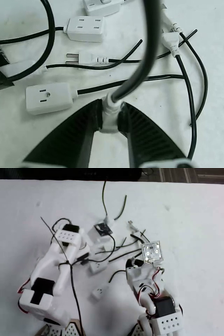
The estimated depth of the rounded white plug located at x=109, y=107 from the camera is 0.127m.
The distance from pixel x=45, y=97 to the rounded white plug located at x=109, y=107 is 0.113m.
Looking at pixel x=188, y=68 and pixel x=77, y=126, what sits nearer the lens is pixel x=77, y=126.
